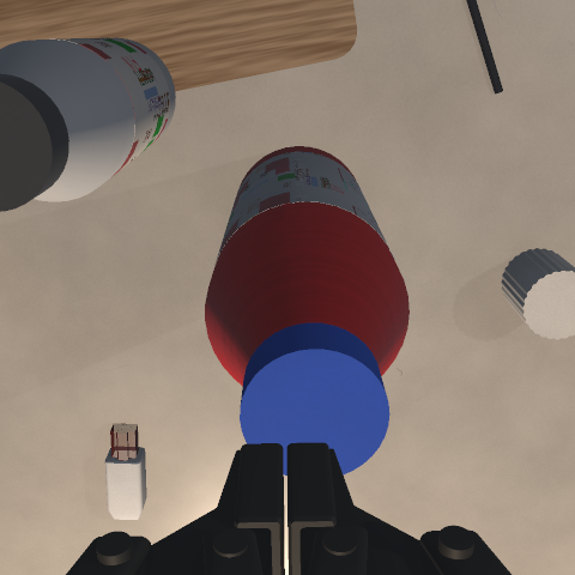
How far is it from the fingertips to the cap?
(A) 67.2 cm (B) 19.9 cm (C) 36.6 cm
(B)
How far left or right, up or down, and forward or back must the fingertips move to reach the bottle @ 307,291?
0.5 cm right; 1.4 cm up; 5.1 cm forward
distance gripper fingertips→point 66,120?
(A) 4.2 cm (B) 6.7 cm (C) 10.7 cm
(C)
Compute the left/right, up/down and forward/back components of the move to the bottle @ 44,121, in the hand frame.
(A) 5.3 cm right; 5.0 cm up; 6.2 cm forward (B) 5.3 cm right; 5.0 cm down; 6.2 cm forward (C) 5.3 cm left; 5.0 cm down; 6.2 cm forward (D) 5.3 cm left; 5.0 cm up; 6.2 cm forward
(D)
